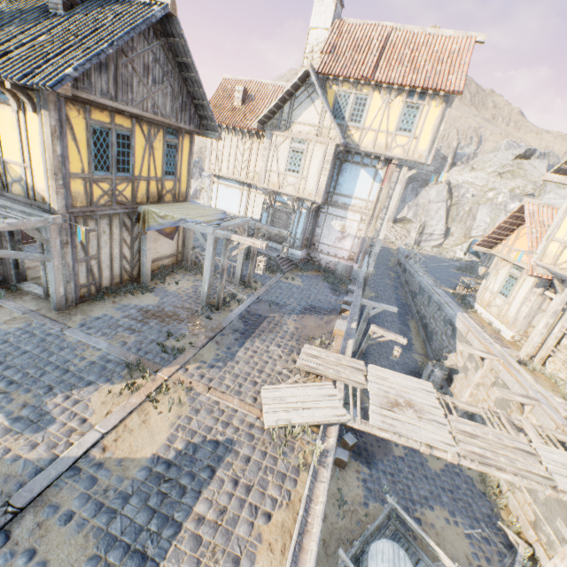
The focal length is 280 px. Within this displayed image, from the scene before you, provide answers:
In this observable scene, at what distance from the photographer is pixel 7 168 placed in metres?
7.80

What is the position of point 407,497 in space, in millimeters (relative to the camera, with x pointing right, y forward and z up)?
(3948, 8992, -6786)

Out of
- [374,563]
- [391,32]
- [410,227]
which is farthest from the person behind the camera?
[410,227]

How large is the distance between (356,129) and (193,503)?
629 inches

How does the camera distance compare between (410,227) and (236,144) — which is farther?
(410,227)

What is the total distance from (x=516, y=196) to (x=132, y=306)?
49276mm

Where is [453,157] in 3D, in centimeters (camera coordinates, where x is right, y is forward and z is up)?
(2762, 4616, 2055)

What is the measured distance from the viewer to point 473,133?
72.6m

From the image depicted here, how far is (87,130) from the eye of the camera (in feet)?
25.4

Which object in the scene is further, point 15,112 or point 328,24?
point 328,24

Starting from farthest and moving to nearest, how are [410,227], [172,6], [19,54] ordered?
1. [410,227]
2. [172,6]
3. [19,54]

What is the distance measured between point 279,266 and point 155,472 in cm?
1175

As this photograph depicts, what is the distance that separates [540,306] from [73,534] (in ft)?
57.5

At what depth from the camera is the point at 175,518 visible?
4.48 meters

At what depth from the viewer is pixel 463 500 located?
9.30m

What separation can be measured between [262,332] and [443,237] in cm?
4434

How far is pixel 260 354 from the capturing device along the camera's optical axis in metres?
8.72

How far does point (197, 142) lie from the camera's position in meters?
74.0

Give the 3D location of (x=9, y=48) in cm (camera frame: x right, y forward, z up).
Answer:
(-668, 690, 573)

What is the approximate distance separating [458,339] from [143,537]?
50.1ft

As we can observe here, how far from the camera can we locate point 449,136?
71.6m

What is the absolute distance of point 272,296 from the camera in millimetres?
12758
